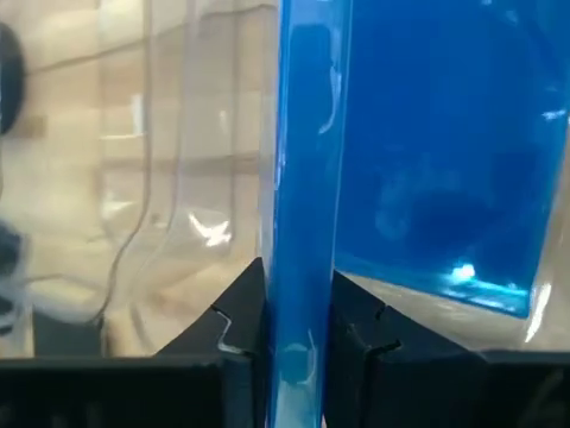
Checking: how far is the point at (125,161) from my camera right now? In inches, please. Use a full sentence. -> The range from the camera to the point at (125,161) is 13.1 in.
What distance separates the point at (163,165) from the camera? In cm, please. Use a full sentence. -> The point at (163,165) sits 30.9 cm from the camera.
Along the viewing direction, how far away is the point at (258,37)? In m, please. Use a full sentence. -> The estimated depth of the point at (258,37) from the camera is 0.256 m.
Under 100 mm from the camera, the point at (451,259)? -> No.
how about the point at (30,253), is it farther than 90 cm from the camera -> No.
